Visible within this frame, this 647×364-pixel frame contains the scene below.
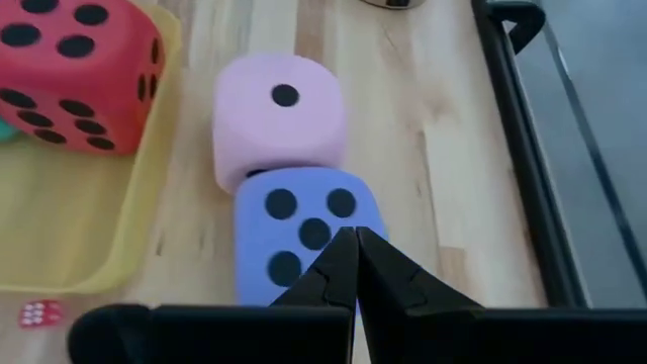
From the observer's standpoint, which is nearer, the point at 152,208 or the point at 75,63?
the point at 75,63

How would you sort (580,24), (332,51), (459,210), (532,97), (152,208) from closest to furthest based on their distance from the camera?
1. (152,208)
2. (459,210)
3. (332,51)
4. (532,97)
5. (580,24)

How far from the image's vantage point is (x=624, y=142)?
5.628ft

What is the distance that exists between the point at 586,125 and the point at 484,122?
5.982 ft

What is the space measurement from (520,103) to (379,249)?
1.107 feet

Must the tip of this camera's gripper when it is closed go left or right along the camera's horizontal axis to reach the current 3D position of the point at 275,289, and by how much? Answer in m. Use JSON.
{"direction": "left", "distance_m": 0.034}

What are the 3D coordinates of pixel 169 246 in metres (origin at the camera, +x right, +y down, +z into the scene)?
(-0.107, 0.044, 0.225)

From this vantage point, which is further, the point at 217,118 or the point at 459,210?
the point at 459,210

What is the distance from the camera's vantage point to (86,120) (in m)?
0.195

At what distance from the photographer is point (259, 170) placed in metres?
0.193

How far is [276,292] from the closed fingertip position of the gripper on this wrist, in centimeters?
6.3

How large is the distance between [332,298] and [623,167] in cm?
217.8

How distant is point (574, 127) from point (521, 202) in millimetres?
1770

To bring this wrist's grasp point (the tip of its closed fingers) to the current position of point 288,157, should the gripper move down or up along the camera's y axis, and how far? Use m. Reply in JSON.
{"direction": "up", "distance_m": 0.033}

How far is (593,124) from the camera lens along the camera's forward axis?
5.626ft

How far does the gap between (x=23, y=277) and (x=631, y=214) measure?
2095 mm

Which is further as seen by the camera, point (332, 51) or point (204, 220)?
point (332, 51)

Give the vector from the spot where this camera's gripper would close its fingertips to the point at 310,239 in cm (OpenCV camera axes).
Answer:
(-1.8, 1.0, 5.6)

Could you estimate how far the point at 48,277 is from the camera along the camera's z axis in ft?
0.656

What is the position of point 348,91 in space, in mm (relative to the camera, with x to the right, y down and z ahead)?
(22, -87, 316)

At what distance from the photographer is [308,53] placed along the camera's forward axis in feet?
1.065

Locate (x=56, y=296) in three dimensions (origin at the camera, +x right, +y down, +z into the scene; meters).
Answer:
(-0.162, 0.069, 0.197)

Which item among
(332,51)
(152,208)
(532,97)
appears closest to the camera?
(152,208)

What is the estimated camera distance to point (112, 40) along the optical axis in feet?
0.605

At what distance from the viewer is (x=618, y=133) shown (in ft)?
5.676

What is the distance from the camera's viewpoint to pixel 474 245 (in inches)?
11.07

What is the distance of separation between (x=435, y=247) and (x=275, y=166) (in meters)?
0.157
